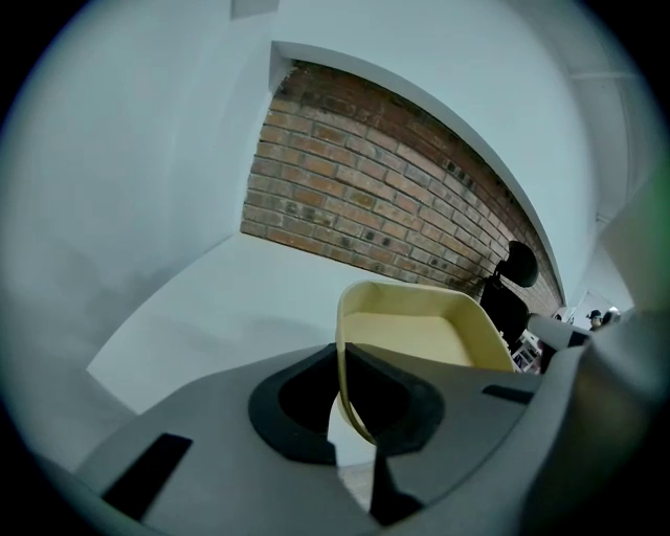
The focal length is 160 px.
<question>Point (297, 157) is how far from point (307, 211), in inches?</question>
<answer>around 7.8in</answer>
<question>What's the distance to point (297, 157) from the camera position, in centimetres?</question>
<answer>around 47.4cm</answer>
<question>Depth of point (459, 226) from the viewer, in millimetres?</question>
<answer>around 628mm</answer>
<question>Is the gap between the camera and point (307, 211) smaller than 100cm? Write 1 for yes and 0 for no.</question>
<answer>1</answer>
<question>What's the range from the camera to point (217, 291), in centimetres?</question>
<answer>around 29.2cm</answer>
